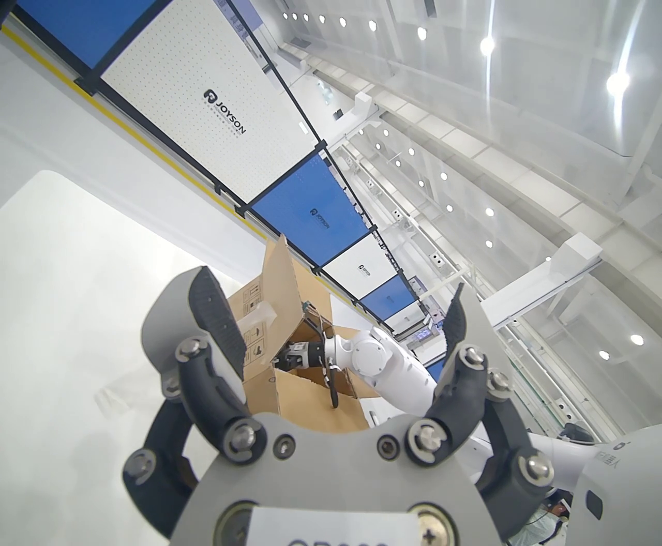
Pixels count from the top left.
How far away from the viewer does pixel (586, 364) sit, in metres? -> It's 7.428 m away.
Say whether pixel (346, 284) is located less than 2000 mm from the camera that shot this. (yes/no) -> No
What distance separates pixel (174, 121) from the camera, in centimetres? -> Close to 188.8 cm.
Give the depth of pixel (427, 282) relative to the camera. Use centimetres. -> About 872.2 cm from the camera.
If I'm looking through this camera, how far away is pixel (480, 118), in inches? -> 312.6 in.
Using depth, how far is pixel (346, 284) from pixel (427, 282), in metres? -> My estimate is 5.320 m.
